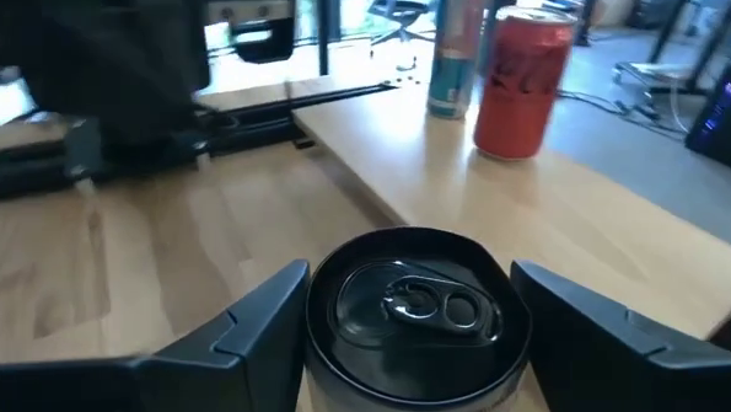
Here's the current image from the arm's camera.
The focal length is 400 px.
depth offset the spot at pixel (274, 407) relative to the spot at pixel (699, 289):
-6.6 inches.
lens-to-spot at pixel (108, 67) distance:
5.6 inches.
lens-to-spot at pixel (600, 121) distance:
103.3 inches.
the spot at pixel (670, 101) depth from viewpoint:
109.5 inches.
